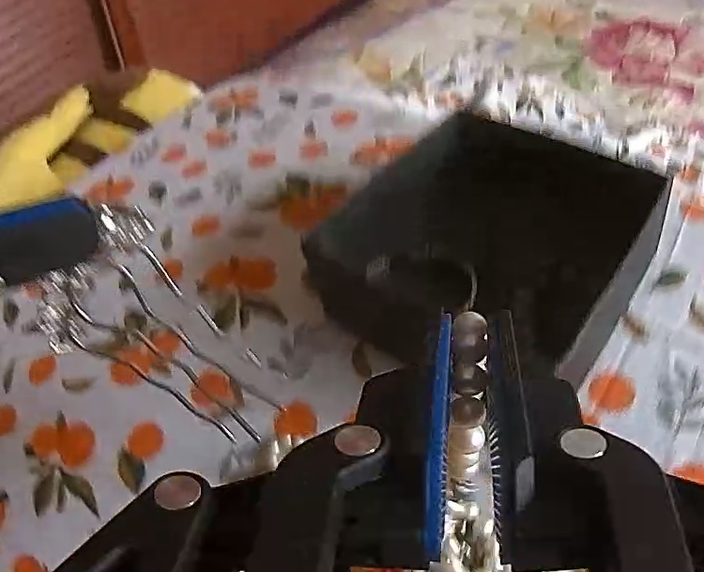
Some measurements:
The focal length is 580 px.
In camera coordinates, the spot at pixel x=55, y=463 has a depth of 261 mm.
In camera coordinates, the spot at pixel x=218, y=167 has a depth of 409 mm.
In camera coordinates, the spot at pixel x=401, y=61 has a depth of 957 mm.
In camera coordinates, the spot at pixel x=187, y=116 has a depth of 472 mm.
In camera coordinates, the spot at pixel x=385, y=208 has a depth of 288 mm.
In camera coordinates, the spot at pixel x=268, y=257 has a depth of 336 mm.
